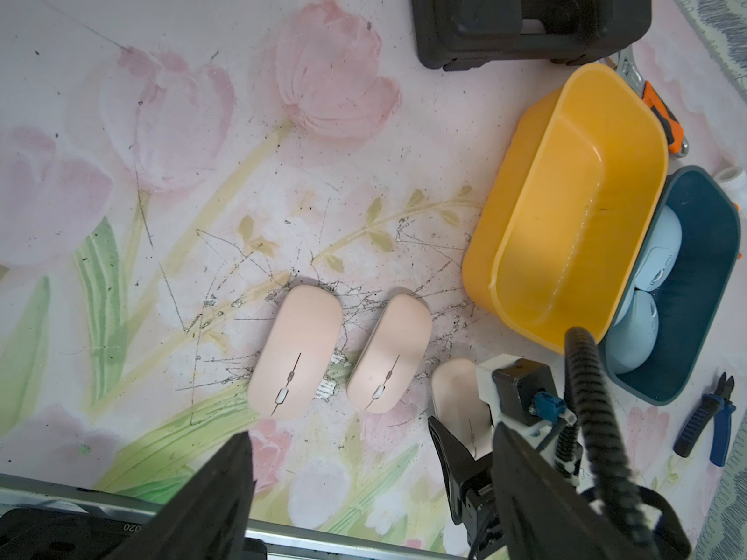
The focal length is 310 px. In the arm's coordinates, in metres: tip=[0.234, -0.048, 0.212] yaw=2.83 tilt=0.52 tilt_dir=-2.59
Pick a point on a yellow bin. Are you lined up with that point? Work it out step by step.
Yellow bin: pixel (550, 257)
Spot straight below the gripper: (300, 321)
Offset right in the picture ≈ 0.290 m
Offset up in the picture ≈ 0.045 m
Picture right, in the arm's axes = (cos(yaw), sin(yaw)) = (cos(2.83), sin(2.83)) = (-0.952, 0.307)
Picture up, in the arm's axes = (-sin(yaw), cos(yaw)) = (-0.307, -0.952)
Move = offset right × picture right + offset up × picture up = 0.290 × (-0.952, 0.307) + 0.045 × (-0.307, -0.952) = (-0.290, 0.046) m
New position = tip + move = (0.234, -0.048) + (-0.290, 0.046) = (-0.056, -0.002) m
Length of the move = √((-0.290)² + 0.046²) = 0.294 m
Lined up (within 0.02 m)? 0.294 ≥ 0.02, so no
